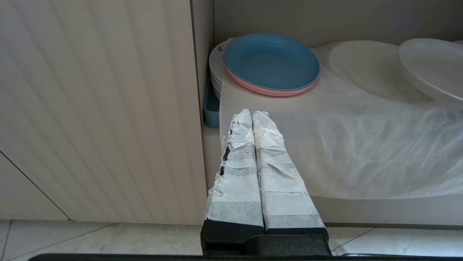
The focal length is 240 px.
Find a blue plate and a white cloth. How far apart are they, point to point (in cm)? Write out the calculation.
Blue plate: at (269, 60), depth: about 50.1 cm
White cloth: at (375, 147), depth: about 45.0 cm
Difference across the image: about 26.6 cm
Depth difference = 50.1 - 45.0 = 5.1 cm
Distance = sqrt(difference across the image^2 + depth difference^2) = sqrt(26.6^2 + 5.1^2) = 27.1 cm
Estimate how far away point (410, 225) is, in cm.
69.1
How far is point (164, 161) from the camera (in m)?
0.457
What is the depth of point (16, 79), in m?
0.332
